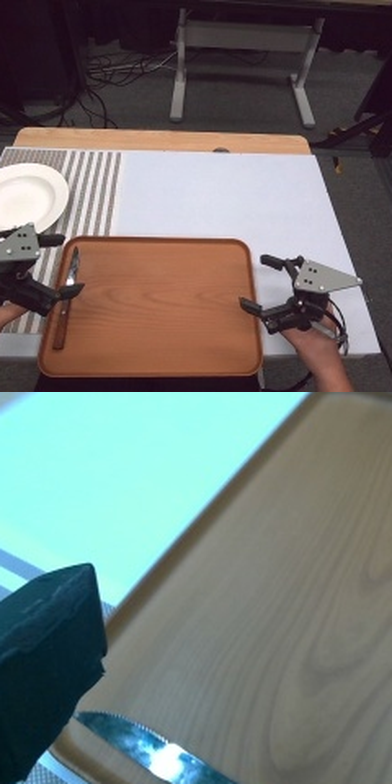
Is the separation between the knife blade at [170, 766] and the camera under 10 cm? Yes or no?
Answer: no
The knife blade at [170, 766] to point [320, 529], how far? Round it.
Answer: It comes to 18 cm.
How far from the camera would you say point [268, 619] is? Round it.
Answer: Roughly 23 cm.
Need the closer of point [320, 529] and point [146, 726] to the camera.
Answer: Point [146, 726] is closer.
